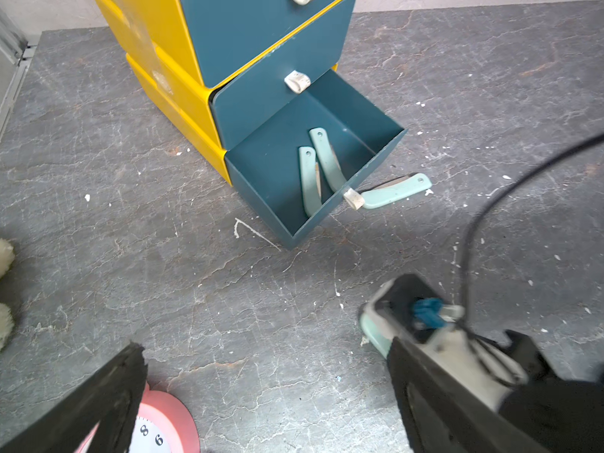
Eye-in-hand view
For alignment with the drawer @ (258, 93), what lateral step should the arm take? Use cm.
left 1.0
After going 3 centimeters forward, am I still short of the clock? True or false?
True
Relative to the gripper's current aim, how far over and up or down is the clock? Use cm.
left 8.8, down 15.9
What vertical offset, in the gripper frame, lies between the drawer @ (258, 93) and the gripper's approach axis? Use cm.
up 7.7
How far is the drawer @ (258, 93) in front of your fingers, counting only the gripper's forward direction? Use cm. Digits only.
19.9
